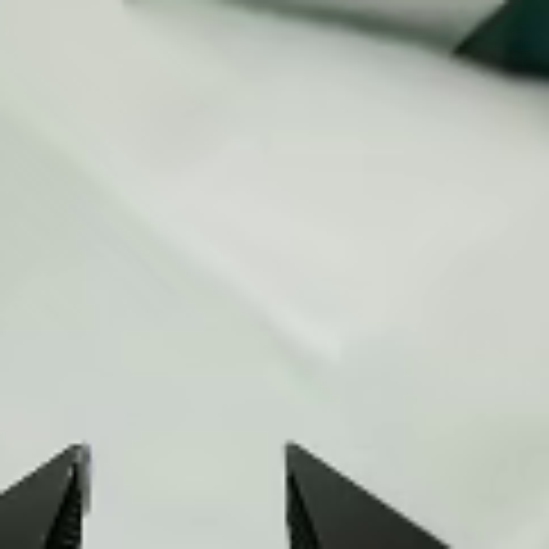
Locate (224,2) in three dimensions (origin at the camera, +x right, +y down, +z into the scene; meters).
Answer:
(-0.016, -0.087, 0.338)

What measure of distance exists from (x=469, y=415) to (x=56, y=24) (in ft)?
0.628

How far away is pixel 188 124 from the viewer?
0.345 metres

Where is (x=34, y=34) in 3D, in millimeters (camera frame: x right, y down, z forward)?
(-83, -83, 355)

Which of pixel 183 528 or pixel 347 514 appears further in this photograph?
pixel 183 528

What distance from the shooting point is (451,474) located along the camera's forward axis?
36.1 cm

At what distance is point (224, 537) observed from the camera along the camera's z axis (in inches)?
14.93

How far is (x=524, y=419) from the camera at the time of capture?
1.160 feet

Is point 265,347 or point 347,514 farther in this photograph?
point 265,347

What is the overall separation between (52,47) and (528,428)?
0.671ft

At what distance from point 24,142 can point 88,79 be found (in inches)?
1.36

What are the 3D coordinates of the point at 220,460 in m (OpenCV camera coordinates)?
(-0.019, 0.067, 0.374)

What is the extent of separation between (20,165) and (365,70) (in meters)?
0.127

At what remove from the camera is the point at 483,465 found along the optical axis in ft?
1.175

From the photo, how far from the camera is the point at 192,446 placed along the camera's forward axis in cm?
37.5

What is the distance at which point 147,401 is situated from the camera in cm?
37.5

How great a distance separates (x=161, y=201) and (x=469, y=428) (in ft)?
0.422

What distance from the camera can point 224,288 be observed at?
1.186 ft

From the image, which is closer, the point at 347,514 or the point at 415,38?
the point at 347,514

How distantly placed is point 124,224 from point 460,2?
0.429 feet

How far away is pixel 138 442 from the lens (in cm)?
37.9
